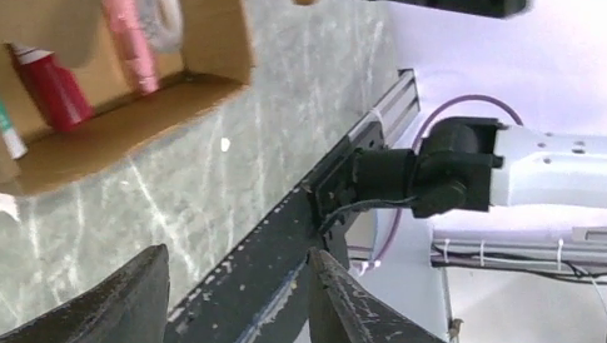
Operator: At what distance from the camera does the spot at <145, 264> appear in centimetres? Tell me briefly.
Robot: Roughly 12.1 centimeters from the viewpoint.
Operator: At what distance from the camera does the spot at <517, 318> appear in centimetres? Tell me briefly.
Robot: Roughly 109.2 centimeters from the viewpoint.
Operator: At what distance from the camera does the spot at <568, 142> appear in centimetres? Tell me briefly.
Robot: Roughly 48.9 centimeters from the viewpoint.
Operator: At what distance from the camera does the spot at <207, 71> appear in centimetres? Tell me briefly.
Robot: Roughly 34.3 centimeters from the viewpoint.
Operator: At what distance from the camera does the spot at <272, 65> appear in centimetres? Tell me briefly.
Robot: Roughly 45.6 centimeters from the viewpoint.
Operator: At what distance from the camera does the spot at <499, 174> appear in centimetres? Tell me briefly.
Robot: Roughly 48.9 centimeters from the viewpoint.
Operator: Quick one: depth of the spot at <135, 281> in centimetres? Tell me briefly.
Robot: 11.0 centimeters.
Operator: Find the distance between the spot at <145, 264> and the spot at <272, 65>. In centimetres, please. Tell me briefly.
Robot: Around 35.3 centimeters.
